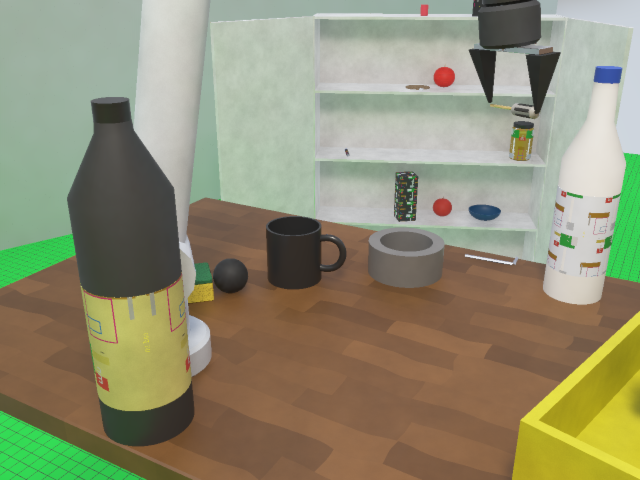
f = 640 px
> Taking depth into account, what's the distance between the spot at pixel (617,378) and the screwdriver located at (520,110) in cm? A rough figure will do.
30
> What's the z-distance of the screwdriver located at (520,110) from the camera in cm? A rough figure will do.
70
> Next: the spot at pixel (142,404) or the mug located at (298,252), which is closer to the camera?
spot at pixel (142,404)
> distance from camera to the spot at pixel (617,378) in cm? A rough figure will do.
65
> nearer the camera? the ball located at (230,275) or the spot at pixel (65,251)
ball located at (230,275)
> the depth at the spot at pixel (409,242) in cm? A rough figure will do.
97
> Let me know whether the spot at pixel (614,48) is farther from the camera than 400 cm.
no
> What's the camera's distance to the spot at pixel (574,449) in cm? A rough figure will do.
48
